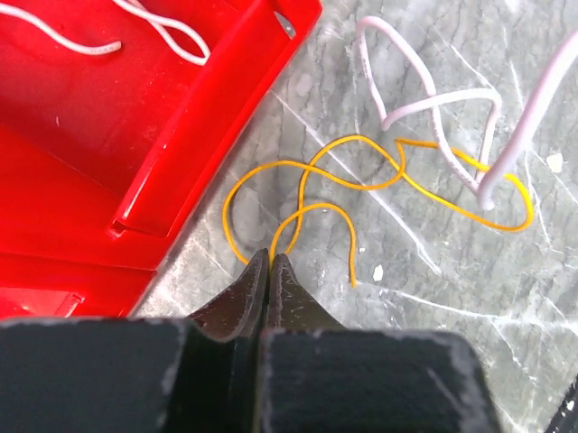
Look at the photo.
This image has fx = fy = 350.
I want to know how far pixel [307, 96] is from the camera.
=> 16.3 centimeters or so.
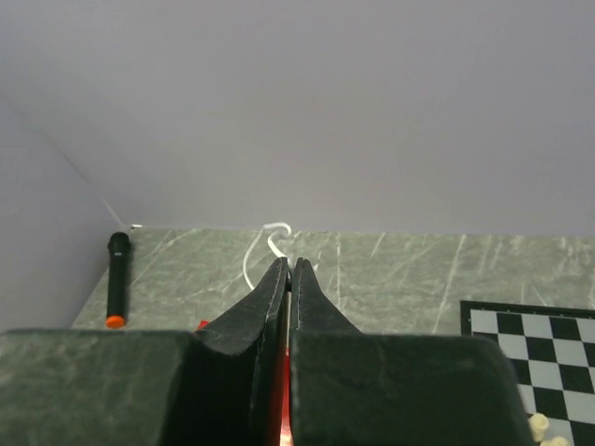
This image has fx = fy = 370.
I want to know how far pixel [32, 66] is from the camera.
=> 64.2 centimeters or so.
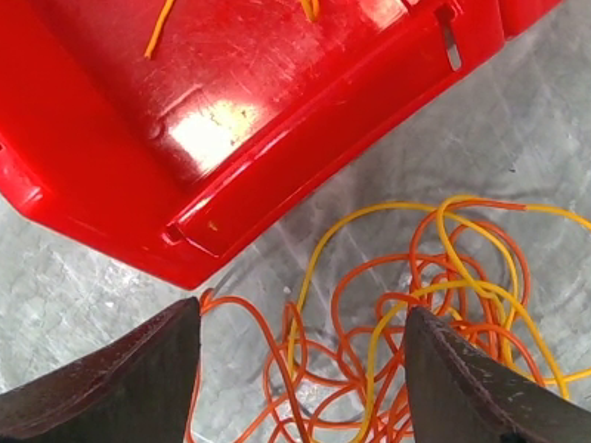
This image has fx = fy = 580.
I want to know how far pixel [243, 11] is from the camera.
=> 19.4 centimeters or so.
